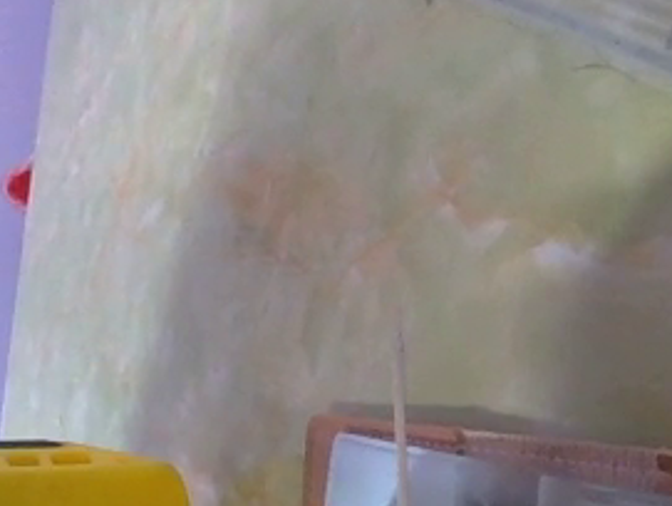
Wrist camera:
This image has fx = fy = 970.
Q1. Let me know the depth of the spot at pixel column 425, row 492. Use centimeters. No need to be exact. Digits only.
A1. 16

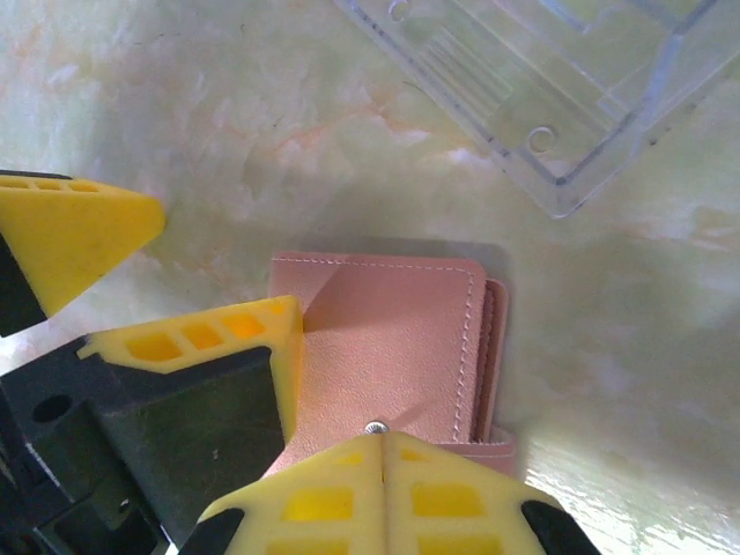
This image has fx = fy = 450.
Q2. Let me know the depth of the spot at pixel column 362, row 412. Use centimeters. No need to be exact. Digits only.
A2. 14

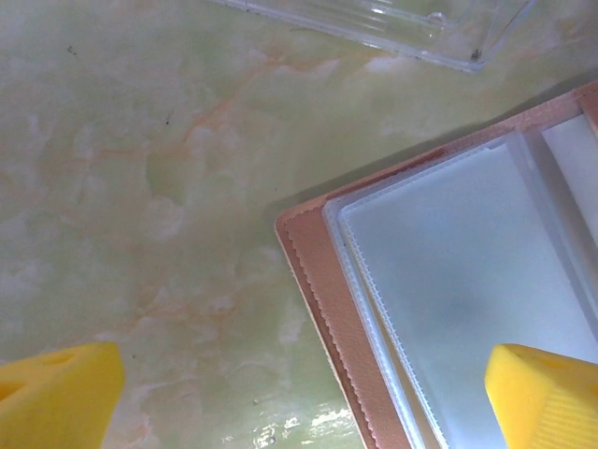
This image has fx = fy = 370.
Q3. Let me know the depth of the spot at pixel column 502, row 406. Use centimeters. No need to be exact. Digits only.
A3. 9

